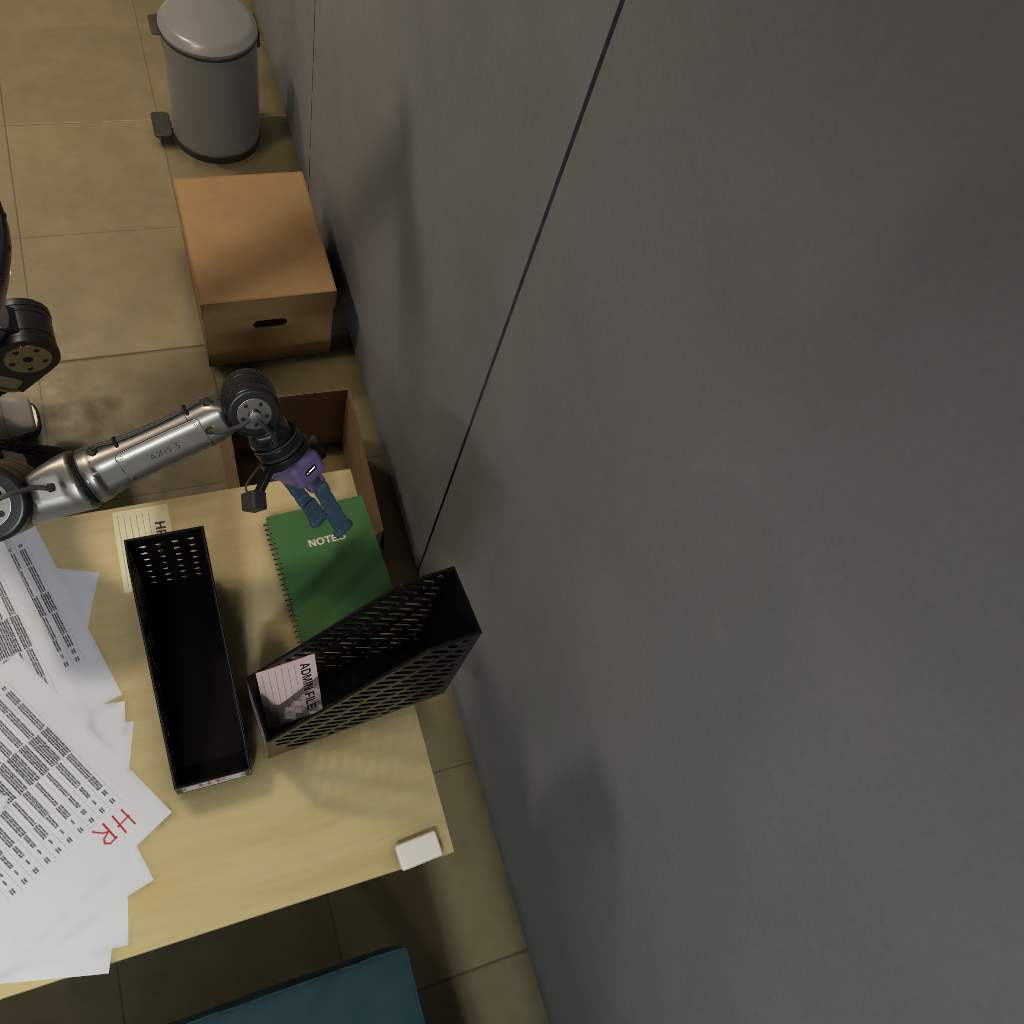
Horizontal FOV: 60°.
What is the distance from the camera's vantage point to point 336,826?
1.18 m

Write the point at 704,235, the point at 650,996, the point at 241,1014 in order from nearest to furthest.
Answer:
the point at 704,235
the point at 650,996
the point at 241,1014

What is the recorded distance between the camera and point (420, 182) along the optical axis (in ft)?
5.17

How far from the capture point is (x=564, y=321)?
44.18 inches

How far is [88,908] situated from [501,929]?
1010 millimetres

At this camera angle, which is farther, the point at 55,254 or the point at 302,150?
the point at 302,150

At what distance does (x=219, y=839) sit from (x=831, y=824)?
0.76 m

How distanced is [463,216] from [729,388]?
2.411 ft

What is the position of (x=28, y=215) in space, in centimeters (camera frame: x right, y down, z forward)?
(-128.0, -78.5, 235.6)

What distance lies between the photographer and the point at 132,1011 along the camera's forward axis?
1.66 m

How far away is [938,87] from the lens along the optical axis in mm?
551

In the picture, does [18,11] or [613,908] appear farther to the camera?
[18,11]

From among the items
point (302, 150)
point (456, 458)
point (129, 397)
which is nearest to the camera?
point (456, 458)

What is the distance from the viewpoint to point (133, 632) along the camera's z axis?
1.23m

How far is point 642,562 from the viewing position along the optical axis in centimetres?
104.3

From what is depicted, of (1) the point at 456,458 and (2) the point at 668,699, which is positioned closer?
(2) the point at 668,699

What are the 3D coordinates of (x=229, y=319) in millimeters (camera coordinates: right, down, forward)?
(-678, -462, 2136)

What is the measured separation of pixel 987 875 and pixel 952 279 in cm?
41.5

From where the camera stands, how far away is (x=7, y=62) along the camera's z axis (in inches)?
100.84

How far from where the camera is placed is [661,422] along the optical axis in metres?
0.94

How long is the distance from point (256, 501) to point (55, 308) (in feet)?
4.92

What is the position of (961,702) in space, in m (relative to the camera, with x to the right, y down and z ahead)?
(0.316, 0.134, 0.625)

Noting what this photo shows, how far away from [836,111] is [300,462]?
75.2 cm
